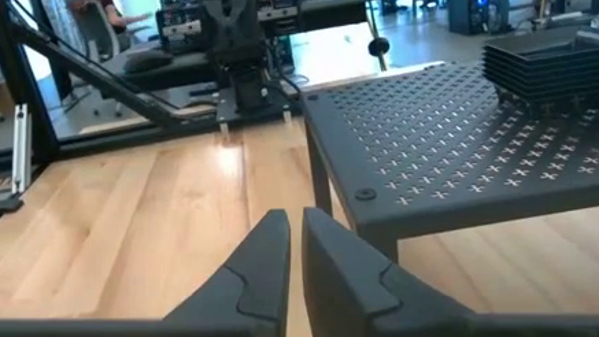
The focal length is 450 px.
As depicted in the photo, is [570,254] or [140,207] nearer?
[570,254]

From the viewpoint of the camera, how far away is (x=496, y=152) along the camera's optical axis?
234 millimetres

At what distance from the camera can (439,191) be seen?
0.682 ft

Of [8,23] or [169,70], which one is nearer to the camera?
[8,23]

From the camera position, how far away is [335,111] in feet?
1.079

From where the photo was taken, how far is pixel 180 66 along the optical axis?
101.7cm

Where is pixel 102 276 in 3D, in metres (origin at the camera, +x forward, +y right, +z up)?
(0.412, -0.189, -0.103)

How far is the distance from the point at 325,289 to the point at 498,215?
14.1 cm

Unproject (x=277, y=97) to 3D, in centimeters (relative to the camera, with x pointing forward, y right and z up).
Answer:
(76.7, -4.0, 12.2)

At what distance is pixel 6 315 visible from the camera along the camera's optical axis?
14.73 inches

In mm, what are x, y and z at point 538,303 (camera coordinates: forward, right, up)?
(325, 163, -92)

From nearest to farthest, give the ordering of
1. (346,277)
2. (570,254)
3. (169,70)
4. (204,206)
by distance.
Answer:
(346,277) < (570,254) < (204,206) < (169,70)

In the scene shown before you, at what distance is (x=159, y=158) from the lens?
663 mm

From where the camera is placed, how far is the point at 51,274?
1.383ft

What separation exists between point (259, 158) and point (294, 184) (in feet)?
0.324

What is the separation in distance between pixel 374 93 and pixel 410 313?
0.993 feet

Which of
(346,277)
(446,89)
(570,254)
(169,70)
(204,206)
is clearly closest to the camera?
(346,277)

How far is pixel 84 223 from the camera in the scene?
50.9 cm

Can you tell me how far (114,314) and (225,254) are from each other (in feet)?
0.363

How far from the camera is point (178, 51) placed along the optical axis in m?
1.091

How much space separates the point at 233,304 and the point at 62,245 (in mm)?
486

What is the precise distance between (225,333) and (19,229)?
0.594m

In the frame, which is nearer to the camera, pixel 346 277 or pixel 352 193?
pixel 346 277
